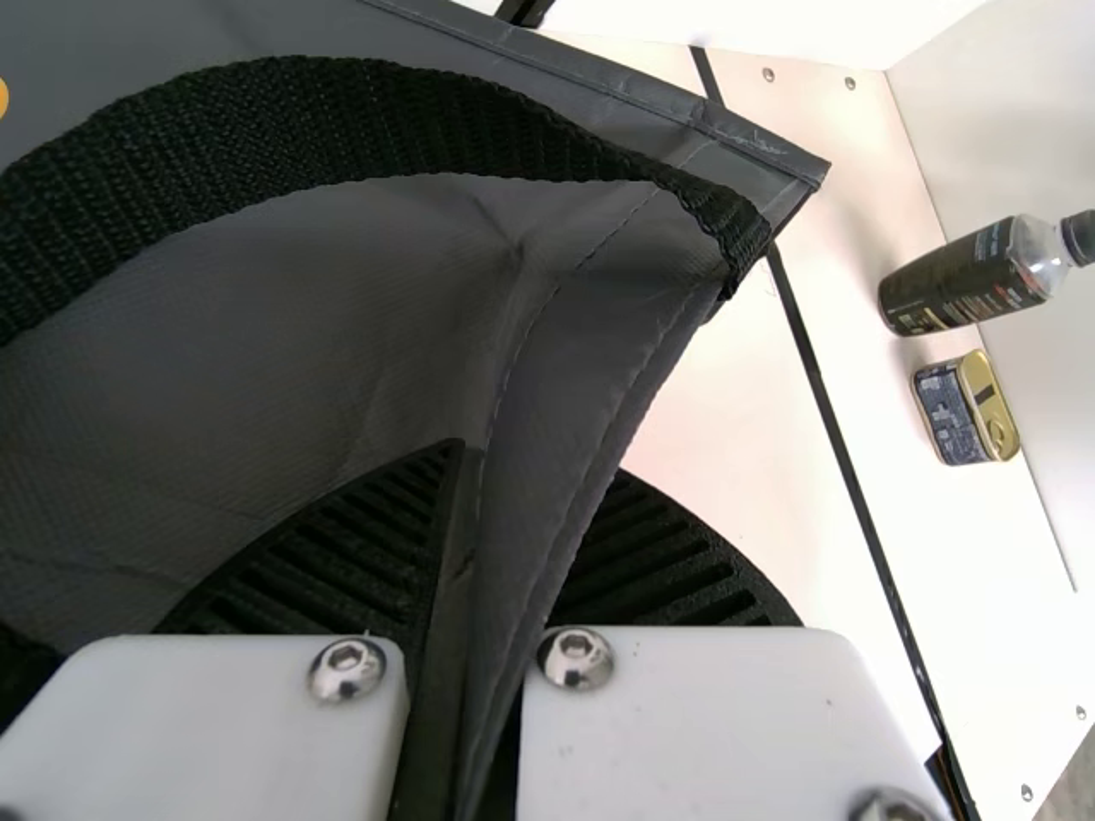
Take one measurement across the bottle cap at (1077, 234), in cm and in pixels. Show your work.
Actual size: about 3.8 cm
Edges: (1077, 214), (1077, 264)
Size in pixels = 264 - 214 = 50 px
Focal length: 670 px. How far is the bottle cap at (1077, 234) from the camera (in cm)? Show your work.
Distance = focal length * actual size / size in pixels = 670 * 3.8 / 50 = 50.9 cm
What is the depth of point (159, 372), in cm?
20.9
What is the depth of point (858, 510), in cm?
52.3
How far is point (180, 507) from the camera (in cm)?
20.2
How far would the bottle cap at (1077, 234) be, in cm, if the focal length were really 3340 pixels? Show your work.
Distance = focal length * actual size / size in pixels = 3340 * 3.8 / 50 = 253.8 cm
